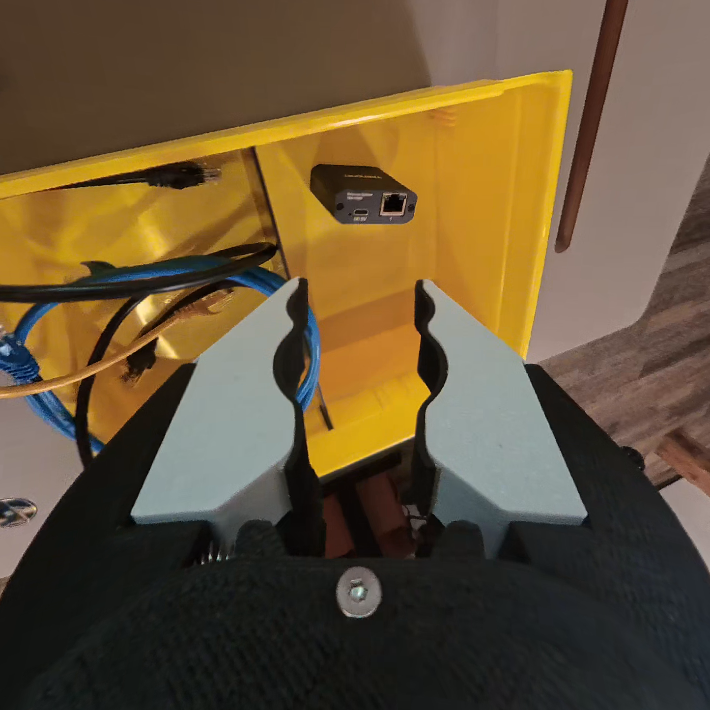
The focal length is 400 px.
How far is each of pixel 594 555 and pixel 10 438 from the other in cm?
36.6

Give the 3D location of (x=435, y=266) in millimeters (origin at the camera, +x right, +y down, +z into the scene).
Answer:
(70, -78, 330)

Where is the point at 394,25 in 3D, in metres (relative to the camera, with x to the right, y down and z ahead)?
(0.024, -0.194, 0.213)

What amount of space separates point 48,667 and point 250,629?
0.080ft

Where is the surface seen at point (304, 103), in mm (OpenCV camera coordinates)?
(-29, -152, 223)

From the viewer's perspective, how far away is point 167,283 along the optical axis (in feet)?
0.481

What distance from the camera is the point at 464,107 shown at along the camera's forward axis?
22.3cm

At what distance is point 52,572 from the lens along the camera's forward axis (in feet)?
0.197

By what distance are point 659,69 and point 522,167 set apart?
0.709ft

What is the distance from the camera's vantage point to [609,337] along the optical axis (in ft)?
6.047

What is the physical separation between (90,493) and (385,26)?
265 mm

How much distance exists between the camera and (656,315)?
1881 millimetres

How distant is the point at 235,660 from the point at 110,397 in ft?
0.894

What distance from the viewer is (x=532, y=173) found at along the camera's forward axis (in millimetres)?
201

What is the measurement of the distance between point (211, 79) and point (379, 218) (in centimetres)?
11.7

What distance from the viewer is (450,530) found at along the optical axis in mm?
63

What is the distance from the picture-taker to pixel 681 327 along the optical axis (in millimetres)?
2045

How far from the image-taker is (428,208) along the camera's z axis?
0.293 metres
